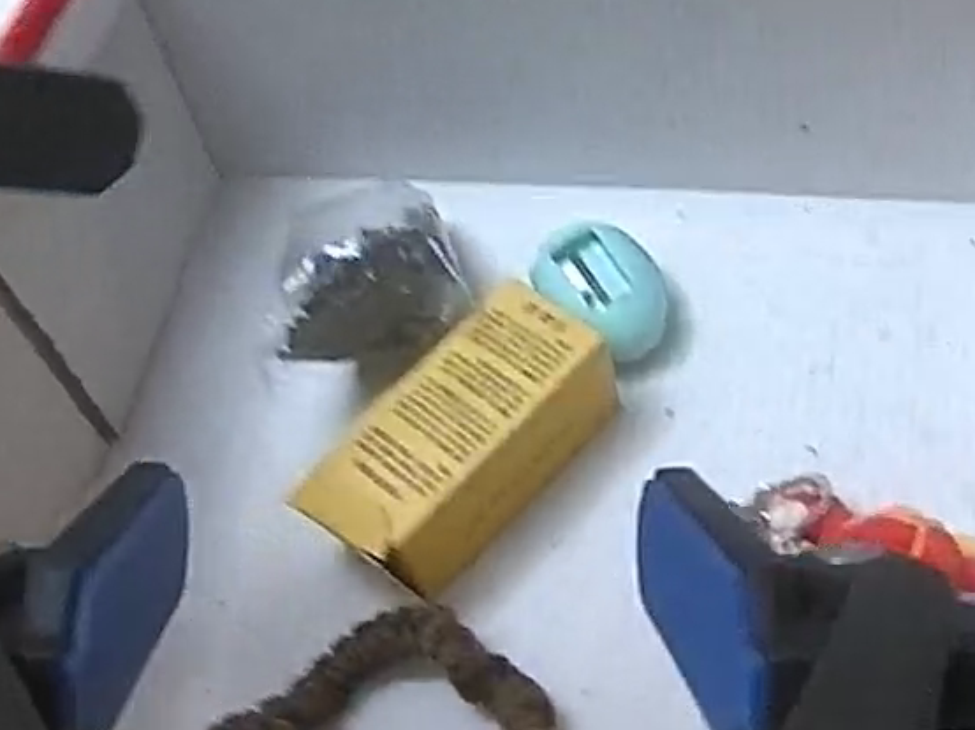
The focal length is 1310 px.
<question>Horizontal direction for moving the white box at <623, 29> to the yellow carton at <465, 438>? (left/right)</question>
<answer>left</answer>
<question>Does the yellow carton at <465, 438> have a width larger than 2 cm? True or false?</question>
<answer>true</answer>
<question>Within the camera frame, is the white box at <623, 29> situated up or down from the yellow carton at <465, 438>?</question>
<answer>up</answer>
